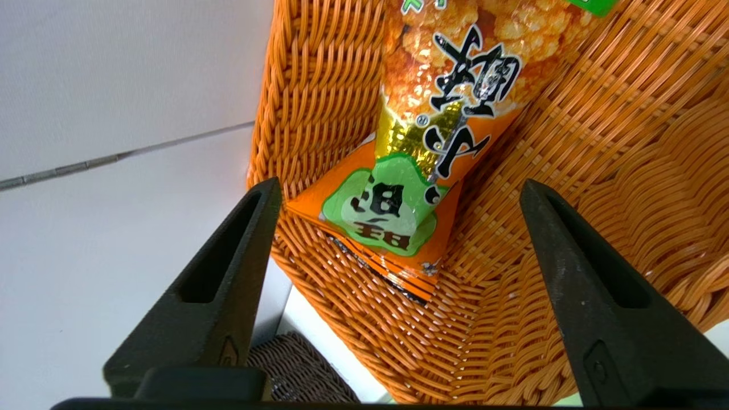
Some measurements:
Give me the range from the camera to point (663,148).
(A) 308 millimeters (B) 215 millimeters (C) 150 millimeters
C

I want to know how far point (157,229) is from point (532,393).
(A) 332 millimeters (B) 218 millimeters
B

Point (396,356) is how far from point (663,148)?
(A) 91 millimeters (B) 331 millimeters (C) 174 millimeters (D) 630 millimeters
C

camera to point (657,172) longer than camera to point (396,356)?
(A) Yes (B) No
B

What is the distance between the camera and point (232,201)?
(A) 258 millimeters (B) 365 millimeters
A

Point (157,229): how much farther than point (532,393)?
(A) 74 millimeters (B) 40 millimeters
A

For the log: distance between point (232,201) and point (657,172)?
(A) 122 millimeters (B) 238 millimeters (C) 62 millimeters
B

